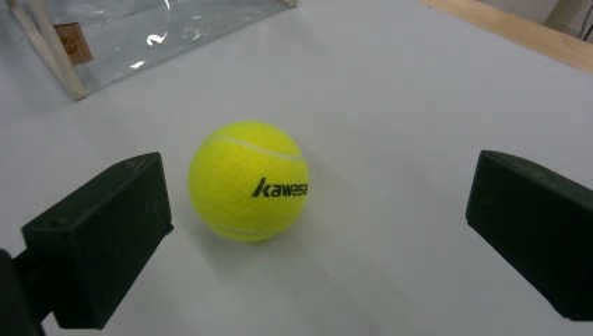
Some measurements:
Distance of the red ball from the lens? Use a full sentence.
I don't see the red ball anywhere in the frame.
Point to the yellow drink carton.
I can't tell, because I don't see any yellow drink carton.
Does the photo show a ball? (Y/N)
Y
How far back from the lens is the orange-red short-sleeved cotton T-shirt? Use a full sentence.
This photo doesn't show any orange-red short-sleeved cotton T-shirt.
